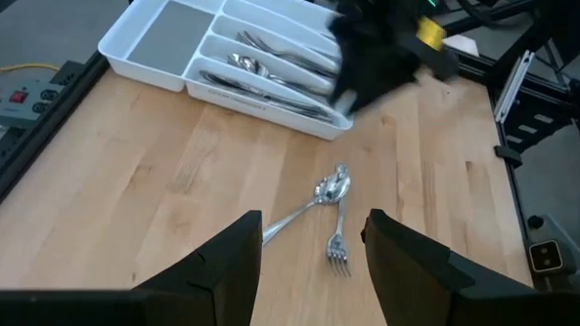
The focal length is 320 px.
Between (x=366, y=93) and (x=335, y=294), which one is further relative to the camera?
(x=335, y=294)

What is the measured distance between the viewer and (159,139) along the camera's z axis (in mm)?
445

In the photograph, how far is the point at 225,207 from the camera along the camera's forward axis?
1.370 ft

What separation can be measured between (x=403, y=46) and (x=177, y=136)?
1.066ft

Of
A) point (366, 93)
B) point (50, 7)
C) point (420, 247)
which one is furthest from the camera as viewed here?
point (50, 7)

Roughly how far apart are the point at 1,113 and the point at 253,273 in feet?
2.736

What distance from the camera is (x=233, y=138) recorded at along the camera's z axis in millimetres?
478

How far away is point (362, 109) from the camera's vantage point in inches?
13.33

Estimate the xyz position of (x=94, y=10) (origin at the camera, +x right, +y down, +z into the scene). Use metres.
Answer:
(-1.072, -0.838, 1.727)

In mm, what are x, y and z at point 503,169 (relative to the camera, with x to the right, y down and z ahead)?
(408, 12, 603)

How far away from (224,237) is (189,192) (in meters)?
0.356

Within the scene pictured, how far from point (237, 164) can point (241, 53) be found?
7.93 inches

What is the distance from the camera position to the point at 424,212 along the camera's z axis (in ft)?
1.636

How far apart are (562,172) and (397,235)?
8.359ft

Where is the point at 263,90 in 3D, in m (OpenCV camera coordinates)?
(-0.042, -0.117, 0.511)

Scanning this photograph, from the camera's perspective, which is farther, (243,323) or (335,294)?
(335,294)

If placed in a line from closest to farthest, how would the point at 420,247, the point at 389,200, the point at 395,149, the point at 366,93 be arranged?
the point at 420,247 → the point at 366,93 → the point at 389,200 → the point at 395,149

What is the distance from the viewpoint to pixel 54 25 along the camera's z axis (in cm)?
160.6

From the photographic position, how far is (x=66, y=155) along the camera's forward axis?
1.305 feet

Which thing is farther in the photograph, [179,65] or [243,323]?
[179,65]

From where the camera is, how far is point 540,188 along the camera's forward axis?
1.846 m

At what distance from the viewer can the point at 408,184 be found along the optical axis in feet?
1.705

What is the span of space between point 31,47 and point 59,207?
5.274 feet
